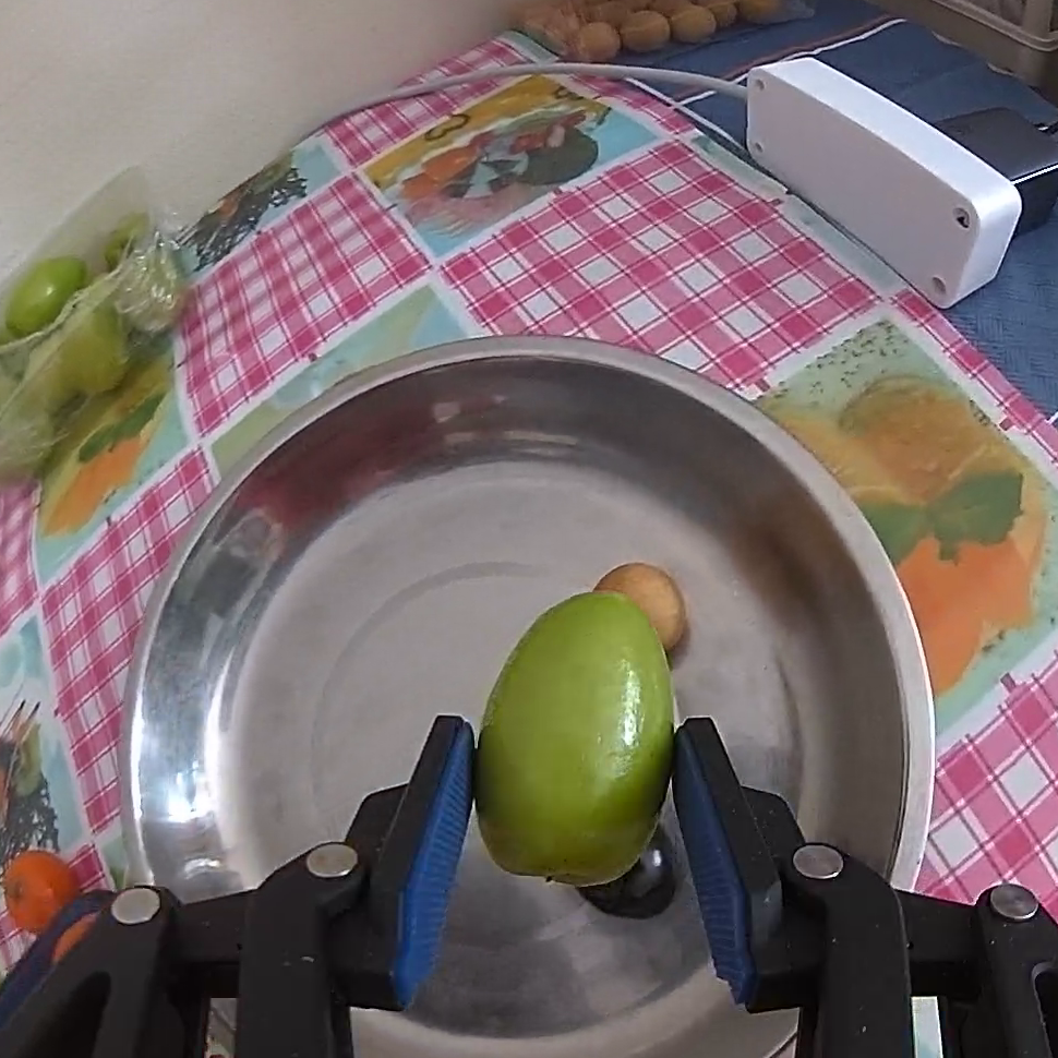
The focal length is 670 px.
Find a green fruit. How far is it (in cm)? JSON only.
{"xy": [574, 756], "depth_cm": 10.9}
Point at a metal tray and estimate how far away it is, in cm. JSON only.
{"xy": [349, 594], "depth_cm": 21.4}
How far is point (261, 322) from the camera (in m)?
0.273
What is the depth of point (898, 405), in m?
0.193
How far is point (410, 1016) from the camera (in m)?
0.162
